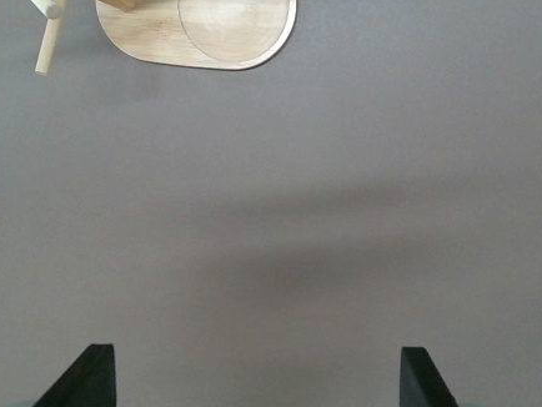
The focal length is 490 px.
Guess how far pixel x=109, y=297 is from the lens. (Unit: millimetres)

~606 mm

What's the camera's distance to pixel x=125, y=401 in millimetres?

~637 mm

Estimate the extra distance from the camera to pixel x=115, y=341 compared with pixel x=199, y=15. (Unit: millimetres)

~106 mm

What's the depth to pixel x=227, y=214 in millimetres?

~567 mm

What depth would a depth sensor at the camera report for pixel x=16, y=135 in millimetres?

~571 mm

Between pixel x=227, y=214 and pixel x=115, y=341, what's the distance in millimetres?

~220 mm

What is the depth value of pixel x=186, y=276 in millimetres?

~590 mm

